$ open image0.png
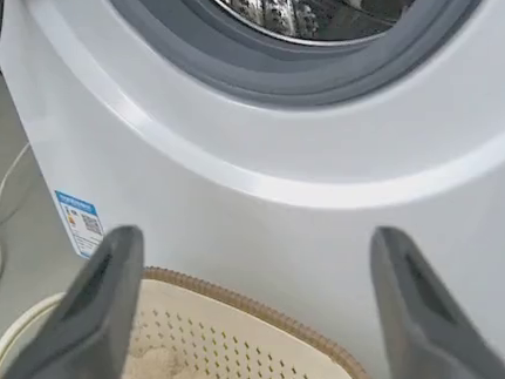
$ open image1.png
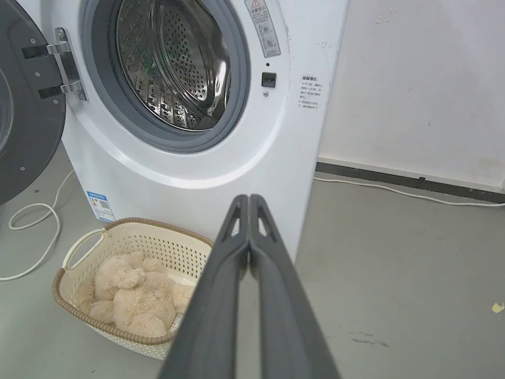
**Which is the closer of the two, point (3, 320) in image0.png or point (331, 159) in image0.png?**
Point (331, 159) in image0.png.

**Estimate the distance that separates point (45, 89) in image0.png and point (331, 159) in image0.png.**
Approximately 30.5 cm.

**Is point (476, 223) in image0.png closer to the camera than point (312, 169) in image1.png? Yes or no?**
Yes.

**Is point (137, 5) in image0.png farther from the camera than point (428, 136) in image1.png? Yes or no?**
No.

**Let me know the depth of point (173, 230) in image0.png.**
Approximately 59.0 cm.

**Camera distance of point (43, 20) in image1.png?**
Approximately 44.7 cm.

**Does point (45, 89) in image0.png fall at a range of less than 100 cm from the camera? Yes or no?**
Yes.

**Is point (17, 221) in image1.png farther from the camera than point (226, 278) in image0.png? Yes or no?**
Yes.

